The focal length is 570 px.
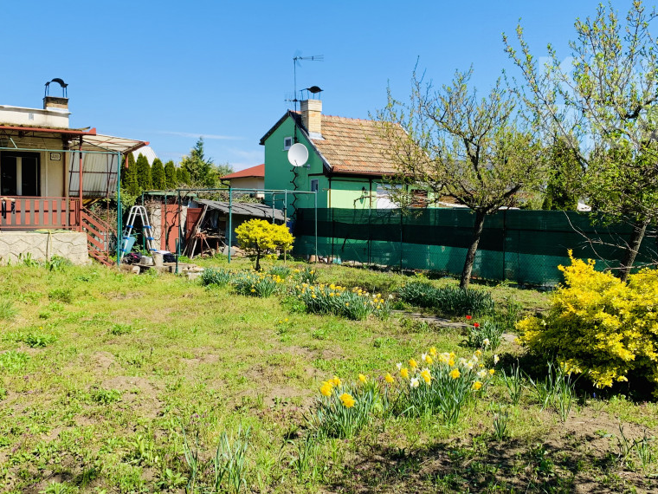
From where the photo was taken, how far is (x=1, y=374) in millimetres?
6460

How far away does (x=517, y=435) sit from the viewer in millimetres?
4673

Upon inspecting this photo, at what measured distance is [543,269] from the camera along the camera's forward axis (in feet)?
46.1

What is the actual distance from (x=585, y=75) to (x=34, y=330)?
9.09 m

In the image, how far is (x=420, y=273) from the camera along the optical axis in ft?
55.8

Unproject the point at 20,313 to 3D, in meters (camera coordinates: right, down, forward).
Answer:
(-5.27, 1.13, 9.73)

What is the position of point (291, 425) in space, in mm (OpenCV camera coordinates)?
(-330, 1563, 4991)

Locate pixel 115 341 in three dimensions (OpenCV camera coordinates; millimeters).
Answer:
(-3057, 1358, 8154)

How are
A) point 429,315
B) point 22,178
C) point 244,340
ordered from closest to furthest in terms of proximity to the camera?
1. point 244,340
2. point 429,315
3. point 22,178

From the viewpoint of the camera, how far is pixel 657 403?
5.50 meters

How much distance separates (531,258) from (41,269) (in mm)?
11958

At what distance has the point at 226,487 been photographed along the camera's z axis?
151 inches

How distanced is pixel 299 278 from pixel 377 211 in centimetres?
613

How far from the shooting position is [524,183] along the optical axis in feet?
34.0

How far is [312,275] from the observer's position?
1356 cm

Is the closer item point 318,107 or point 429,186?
point 429,186

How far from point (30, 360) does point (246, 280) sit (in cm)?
547

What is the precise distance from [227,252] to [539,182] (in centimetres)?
1363

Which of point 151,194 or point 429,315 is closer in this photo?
point 429,315

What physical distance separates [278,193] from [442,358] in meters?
21.1

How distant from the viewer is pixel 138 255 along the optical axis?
17776 millimetres

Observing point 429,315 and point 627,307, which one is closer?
point 627,307

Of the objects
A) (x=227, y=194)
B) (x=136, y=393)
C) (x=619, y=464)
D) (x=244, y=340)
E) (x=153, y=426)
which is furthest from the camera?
(x=227, y=194)
